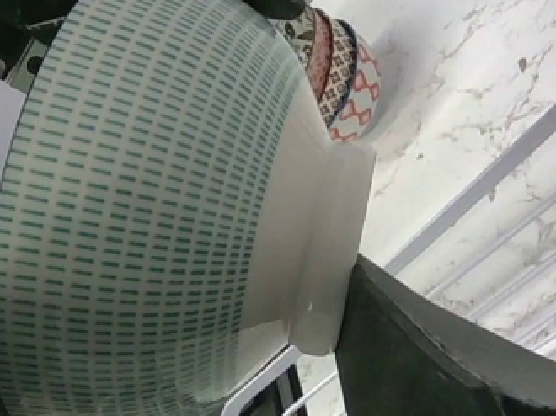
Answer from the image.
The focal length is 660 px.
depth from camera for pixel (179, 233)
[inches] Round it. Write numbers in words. four inches
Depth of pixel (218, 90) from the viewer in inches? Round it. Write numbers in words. five inches
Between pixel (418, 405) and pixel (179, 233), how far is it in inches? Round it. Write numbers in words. two inches
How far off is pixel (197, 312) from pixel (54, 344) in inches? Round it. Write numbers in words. one inch
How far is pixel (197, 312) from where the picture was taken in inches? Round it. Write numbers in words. five inches
